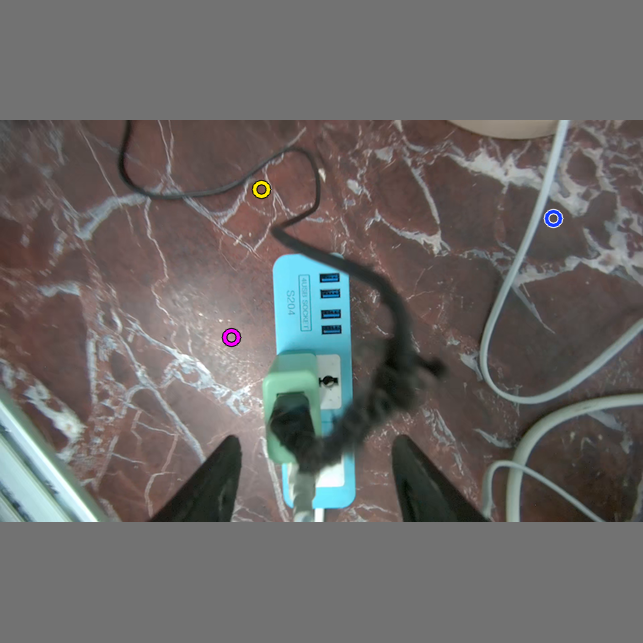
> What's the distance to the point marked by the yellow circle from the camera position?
17.3 cm
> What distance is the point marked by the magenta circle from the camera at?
17.8 cm
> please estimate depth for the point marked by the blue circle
17.2 cm
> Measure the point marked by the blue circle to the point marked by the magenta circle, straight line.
26.2 cm
